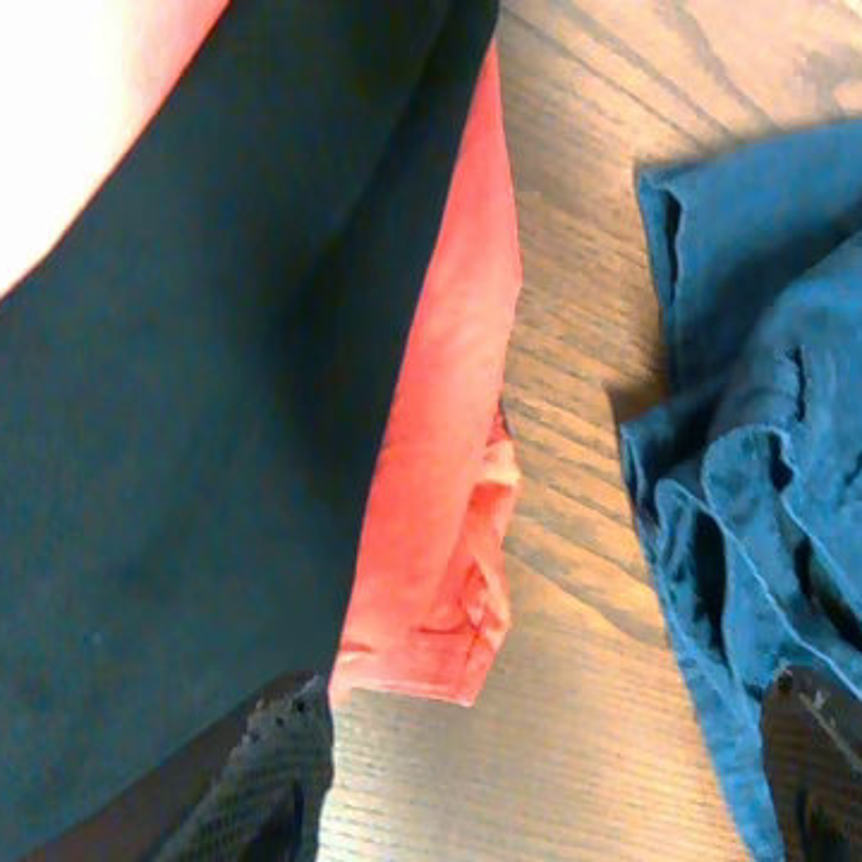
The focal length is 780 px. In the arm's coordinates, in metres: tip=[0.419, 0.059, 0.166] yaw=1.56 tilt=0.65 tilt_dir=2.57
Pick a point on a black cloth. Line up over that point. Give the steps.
Black cloth: at (73, 516)
Where the gripper would land: (355, 575)
Error right in the image ≈ -0.076 m
Error up in the image ≈ 0.019 m
Image right, in the arm's axes = (cos(yaw), sin(yaw)) = (cos(1.56), sin(1.56)) = (0.011, 1.000)
Image up, in the arm's axes = (-sin(yaw), cos(yaw)) = (-1.000, 0.011)
Move = error right × image right + error up × image up = -0.076 × (0.011, 1.000) + 0.019 × (-1.000, 0.011) = (-0.020, -0.076) m
Goal = tip + move = (0.419, 0.059) + (-0.020, -0.076) = (0.399, -0.017) m
Distance to move = √((-0.020)² + (-0.076)²) = 0.079 m
Lined up to begin with (within 0.02 m)? 0.079 ≥ 0.02, so no
